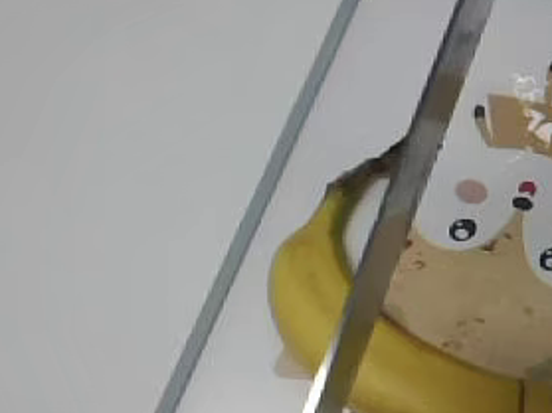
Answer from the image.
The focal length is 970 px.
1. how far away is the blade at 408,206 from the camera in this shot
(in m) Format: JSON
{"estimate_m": 0.407}
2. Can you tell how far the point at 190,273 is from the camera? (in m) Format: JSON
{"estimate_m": 0.425}
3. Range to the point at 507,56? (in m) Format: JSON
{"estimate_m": 0.426}
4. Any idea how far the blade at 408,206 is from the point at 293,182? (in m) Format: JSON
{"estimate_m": 0.053}
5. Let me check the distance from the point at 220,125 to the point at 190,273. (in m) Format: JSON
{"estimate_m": 0.071}
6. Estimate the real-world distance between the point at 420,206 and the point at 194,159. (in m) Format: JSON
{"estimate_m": 0.106}
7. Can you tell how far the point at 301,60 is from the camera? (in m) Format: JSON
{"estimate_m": 0.451}
